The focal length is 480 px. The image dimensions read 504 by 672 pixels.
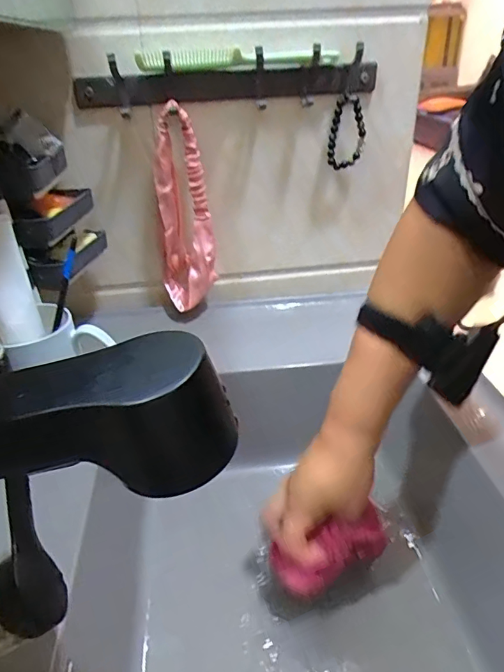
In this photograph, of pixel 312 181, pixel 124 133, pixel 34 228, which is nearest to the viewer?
pixel 34 228

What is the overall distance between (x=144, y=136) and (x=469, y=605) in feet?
1.848

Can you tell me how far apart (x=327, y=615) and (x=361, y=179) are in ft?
1.576

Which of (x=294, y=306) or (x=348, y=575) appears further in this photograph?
(x=294, y=306)

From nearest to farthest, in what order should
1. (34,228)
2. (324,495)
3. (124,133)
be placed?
(324,495)
(34,228)
(124,133)

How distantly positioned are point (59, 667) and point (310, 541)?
0.202m

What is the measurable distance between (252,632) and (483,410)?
0.286 metres

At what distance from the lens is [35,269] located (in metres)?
0.480

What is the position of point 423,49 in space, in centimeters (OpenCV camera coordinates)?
(19.1, -31.9, 53.0)

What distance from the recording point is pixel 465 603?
15.61 inches

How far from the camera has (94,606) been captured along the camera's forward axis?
0.408m

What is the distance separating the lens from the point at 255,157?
1.865ft

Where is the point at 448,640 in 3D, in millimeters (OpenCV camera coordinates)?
(160, 247, 388)

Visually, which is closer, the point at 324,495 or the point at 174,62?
the point at 324,495

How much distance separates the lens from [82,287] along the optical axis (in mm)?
627

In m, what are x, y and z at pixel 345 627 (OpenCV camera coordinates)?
(0.082, 0.253, 0.416)

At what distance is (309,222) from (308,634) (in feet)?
1.518

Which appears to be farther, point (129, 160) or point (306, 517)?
point (129, 160)

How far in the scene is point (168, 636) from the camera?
1.360 feet

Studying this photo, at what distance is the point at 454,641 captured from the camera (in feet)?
1.268

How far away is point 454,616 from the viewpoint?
1.297ft

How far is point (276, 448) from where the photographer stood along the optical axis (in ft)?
1.816

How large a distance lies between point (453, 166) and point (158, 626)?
1.429 feet
